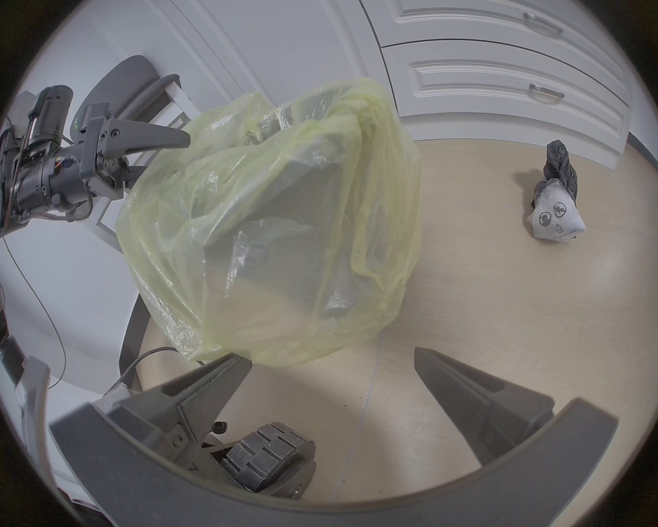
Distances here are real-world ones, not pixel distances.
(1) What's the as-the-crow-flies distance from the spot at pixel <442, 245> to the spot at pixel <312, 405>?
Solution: 32.2 centimeters
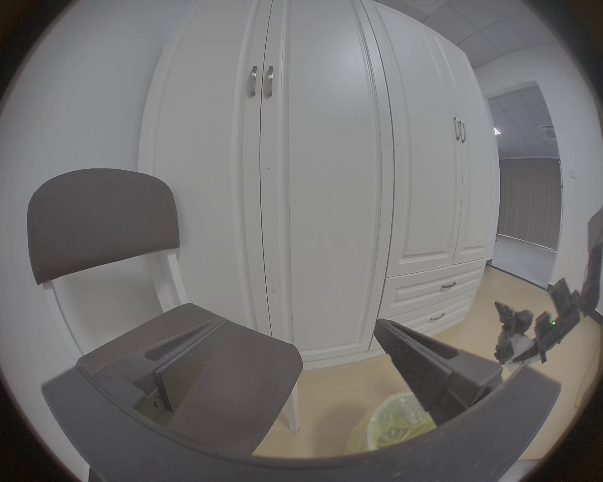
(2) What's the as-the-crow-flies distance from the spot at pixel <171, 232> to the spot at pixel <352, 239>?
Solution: 50.4 centimeters
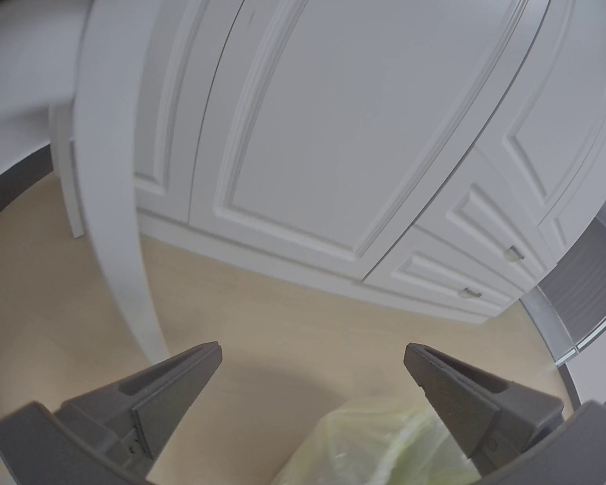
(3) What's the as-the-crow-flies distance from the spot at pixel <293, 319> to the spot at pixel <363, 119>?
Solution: 39.2 centimeters
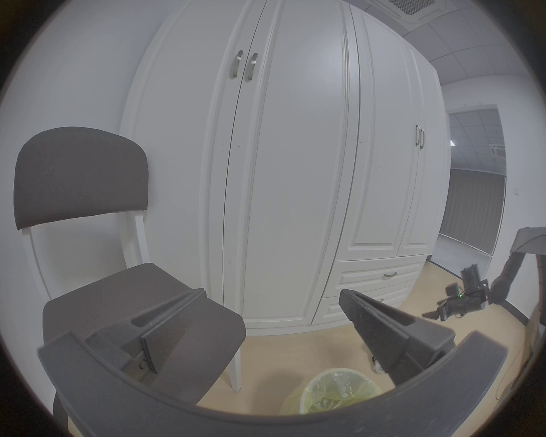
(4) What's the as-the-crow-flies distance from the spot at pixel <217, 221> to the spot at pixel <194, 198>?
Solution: 9.4 centimeters
